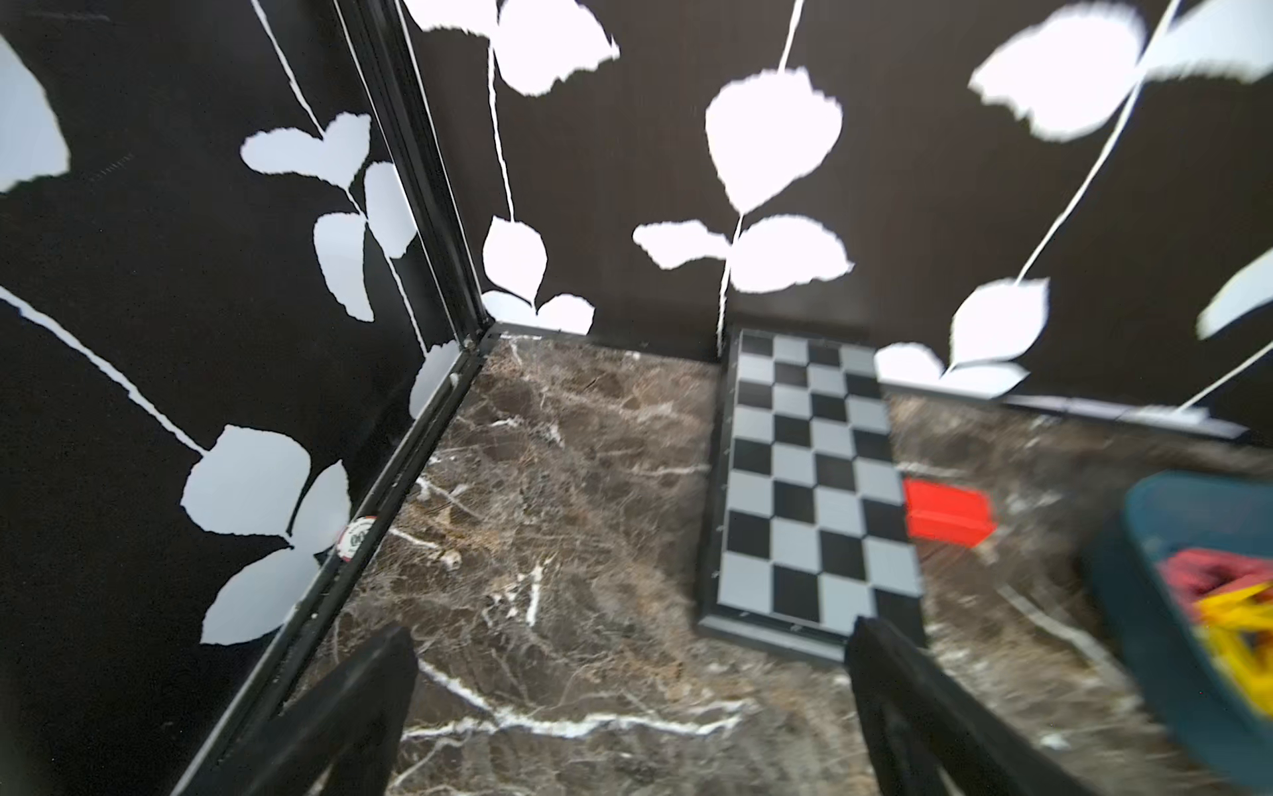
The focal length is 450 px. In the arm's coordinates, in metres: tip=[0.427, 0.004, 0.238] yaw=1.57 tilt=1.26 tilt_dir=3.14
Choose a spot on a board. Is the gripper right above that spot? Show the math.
Board: pixel (813, 481)
Going straight down, the gripper lands at: (627, 779)
Gap right in the picture ≈ 0.145 m
Gap up in the picture ≈ 0.163 m
Picture right, in the arm's axes = (cos(yaw), sin(yaw)) = (cos(1.57), sin(1.57)) = (0.001, 1.000)
Picture up, in the arm's axes = (-sin(yaw), cos(yaw)) = (-1.000, 0.001)
Move = gap right * picture right + gap up * picture up = 0.145 * (0.001, 1.000) + 0.163 * (-1.000, 0.001) = (-0.163, 0.145) m
Target = tip + move = (0.427, 0.004) + (-0.163, 0.145) = (0.264, 0.149) m
Length of the move = sqrt((-0.163)^2 + 0.145^2) = 0.218 m
Lined up (within 0.02 m)? 0.218 >= 0.02, so no
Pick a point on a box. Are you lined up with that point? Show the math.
Box: pixel (1128, 605)
Going straight down, the gripper lands at: (627, 779)
Gap right in the picture ≈ 0.320 m
Gap up in the picture ≈ 0.076 m
Picture right, in the arm's axes = (cos(yaw), sin(yaw)) = (cos(1.57), sin(1.57)) = (0.001, 1.000)
Picture up, in the arm's axes = (-sin(yaw), cos(yaw)) = (-1.000, 0.001)
Move = gap right * picture right + gap up * picture up = 0.320 * (0.001, 1.000) + 0.076 * (-1.000, 0.001) = (-0.076, 0.320) m
Target = tip + move = (0.427, 0.004) + (-0.076, 0.320) = (0.351, 0.324) m
Length of the move = sqrt((-0.076)^2 + 0.320^2) = 0.329 m
Lined up (within 0.02 m)? 0.329 >= 0.02, so no
